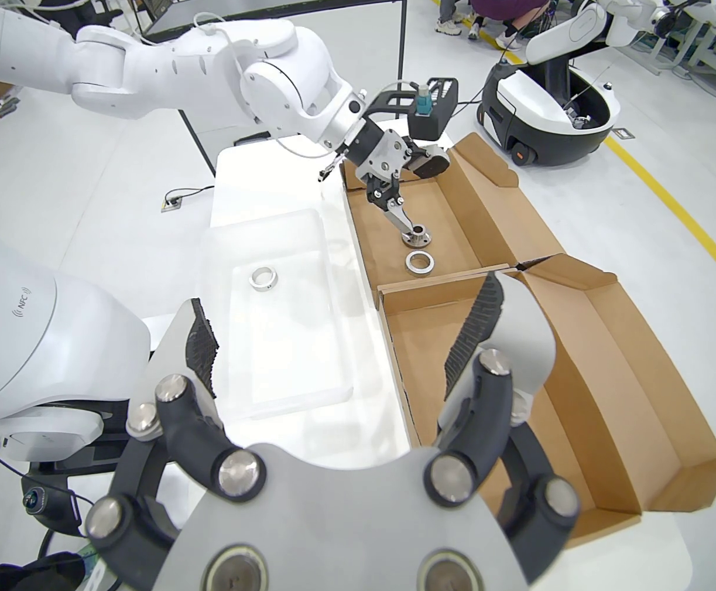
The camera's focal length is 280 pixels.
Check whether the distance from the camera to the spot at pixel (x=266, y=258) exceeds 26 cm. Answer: Yes.
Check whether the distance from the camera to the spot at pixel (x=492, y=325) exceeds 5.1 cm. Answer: Yes.
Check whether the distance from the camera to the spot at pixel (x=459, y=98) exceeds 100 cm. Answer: Yes.
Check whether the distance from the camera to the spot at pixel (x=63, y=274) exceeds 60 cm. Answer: No.
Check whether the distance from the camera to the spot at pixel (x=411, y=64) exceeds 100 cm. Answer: Yes.
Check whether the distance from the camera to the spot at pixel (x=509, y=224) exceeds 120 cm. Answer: No.
